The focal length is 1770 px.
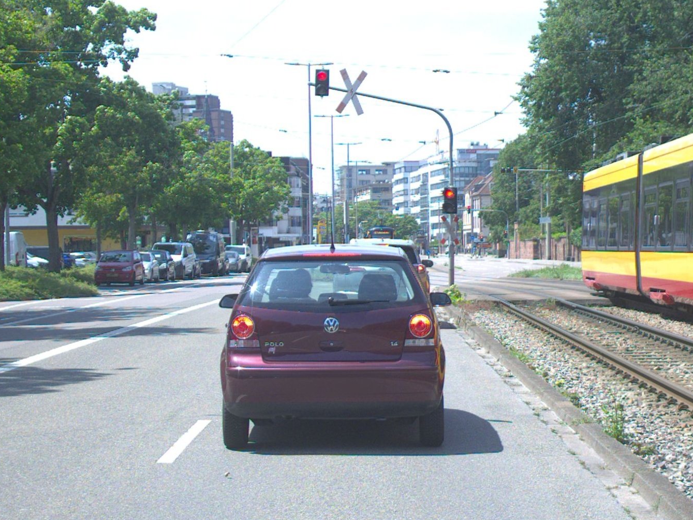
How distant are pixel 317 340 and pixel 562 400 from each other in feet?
15.8

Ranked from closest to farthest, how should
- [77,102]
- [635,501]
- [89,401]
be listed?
1. [635,501]
2. [89,401]
3. [77,102]

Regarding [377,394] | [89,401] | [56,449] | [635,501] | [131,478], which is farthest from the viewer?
[89,401]

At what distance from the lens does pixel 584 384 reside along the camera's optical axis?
61.0ft

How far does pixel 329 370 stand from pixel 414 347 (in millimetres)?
609

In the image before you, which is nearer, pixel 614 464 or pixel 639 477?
pixel 639 477

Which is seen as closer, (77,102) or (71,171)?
(77,102)

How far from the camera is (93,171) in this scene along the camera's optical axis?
2766 inches

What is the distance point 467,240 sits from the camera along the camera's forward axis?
49700 mm

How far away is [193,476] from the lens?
11.3m

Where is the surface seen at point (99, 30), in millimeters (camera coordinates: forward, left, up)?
(71043, 9855, 9104)

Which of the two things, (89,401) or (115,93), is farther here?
(115,93)

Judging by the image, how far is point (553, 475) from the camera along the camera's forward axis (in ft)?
36.9

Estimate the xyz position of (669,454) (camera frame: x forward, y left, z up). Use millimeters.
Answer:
(12300, -2249, -1345)

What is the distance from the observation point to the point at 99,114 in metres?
67.4

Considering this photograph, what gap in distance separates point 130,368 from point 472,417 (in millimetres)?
6996

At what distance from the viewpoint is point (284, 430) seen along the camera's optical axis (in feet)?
42.2

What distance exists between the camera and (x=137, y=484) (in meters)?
11.0

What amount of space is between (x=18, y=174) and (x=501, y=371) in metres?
40.8

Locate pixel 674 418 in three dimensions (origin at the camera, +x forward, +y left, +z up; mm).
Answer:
(15383, -2851, -1374)

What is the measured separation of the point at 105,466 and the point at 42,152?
4883 cm

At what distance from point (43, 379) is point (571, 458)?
333 inches

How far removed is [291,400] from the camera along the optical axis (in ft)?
39.8
